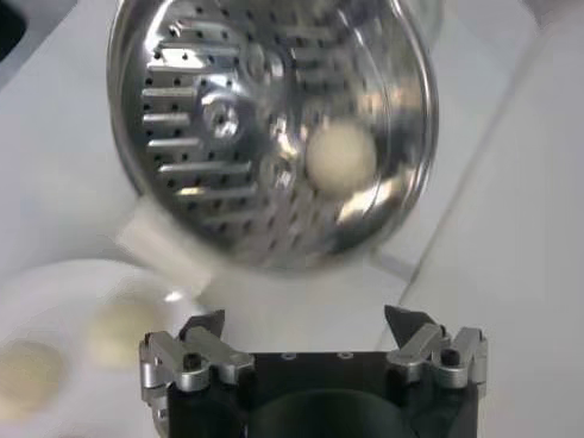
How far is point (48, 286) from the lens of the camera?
1.421 ft

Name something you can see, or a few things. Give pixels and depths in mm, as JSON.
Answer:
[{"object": "basket", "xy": [264, 132], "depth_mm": 395}]

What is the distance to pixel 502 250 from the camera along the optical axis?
634mm

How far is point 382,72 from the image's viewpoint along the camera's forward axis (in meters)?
0.437

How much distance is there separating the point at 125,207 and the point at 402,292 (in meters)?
0.421

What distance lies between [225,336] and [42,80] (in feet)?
1.252

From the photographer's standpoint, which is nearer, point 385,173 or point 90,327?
point 385,173

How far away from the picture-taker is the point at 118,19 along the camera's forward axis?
0.279 m

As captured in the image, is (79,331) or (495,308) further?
(495,308)

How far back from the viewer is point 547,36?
728mm

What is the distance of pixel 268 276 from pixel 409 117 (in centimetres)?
27.4

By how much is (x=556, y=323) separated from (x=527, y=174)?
0.860 feet

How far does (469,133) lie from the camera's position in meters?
0.679

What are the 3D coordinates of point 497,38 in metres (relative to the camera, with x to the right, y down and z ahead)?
(0.373, -0.326, 0.712)

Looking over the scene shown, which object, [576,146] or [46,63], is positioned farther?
[576,146]

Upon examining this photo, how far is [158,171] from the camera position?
0.356 meters

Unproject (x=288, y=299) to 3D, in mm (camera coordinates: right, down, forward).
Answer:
(-5, 113, 548)

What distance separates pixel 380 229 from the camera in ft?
1.186
